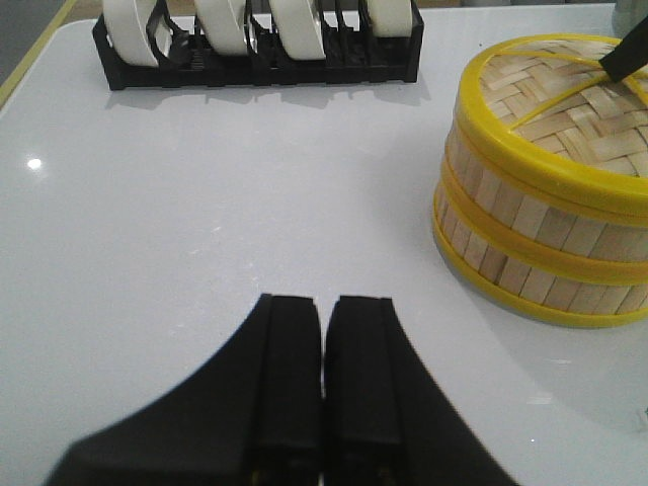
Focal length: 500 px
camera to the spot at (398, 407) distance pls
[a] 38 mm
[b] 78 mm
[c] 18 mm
b
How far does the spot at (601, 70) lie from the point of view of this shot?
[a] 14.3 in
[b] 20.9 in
a
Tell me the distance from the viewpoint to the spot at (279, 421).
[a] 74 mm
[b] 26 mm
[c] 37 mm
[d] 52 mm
a
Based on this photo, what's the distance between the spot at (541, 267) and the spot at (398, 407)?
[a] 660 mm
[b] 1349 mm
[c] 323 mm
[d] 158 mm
c
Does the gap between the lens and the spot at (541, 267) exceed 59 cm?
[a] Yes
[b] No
b
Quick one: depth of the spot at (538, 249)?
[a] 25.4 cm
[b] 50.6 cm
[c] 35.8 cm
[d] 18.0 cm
c
